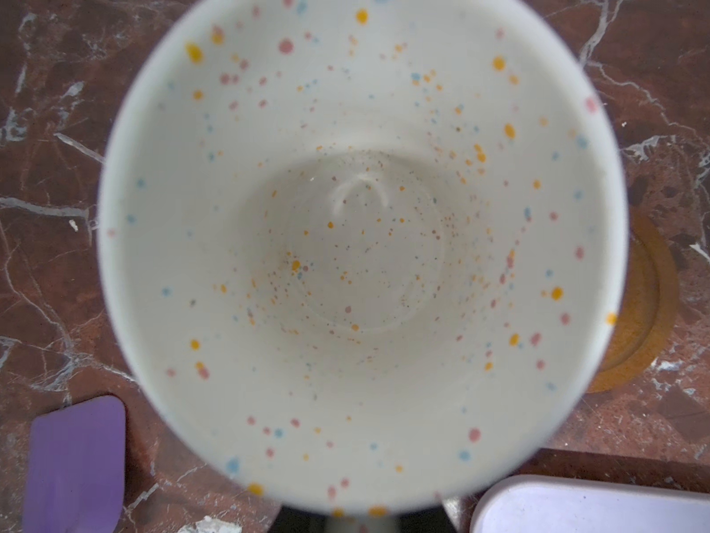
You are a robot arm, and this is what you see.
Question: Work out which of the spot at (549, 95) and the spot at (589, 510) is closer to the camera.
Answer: The spot at (549, 95).

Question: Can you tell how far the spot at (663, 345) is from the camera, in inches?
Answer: About 6.3 in.

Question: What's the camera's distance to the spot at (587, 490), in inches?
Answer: About 6.5 in.

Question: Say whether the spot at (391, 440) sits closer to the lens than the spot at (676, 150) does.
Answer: Yes.

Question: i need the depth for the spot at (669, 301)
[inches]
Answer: About 6.4 in.

